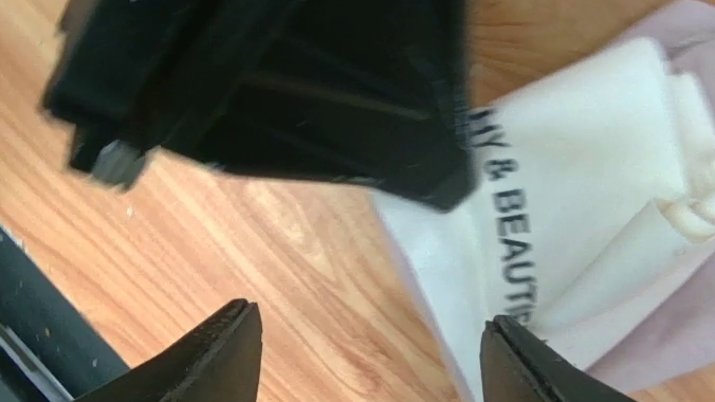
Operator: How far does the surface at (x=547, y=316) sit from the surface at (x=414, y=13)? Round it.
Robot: 9 cm.
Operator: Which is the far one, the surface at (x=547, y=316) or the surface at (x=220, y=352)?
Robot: The surface at (x=547, y=316).
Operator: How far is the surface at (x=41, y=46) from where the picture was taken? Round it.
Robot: 23 cm.
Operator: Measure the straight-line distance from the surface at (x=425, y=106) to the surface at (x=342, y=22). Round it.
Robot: 3 cm.
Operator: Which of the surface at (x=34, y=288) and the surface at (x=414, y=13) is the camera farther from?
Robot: The surface at (x=34, y=288).
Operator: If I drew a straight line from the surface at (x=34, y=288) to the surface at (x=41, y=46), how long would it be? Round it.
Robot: 8 cm.
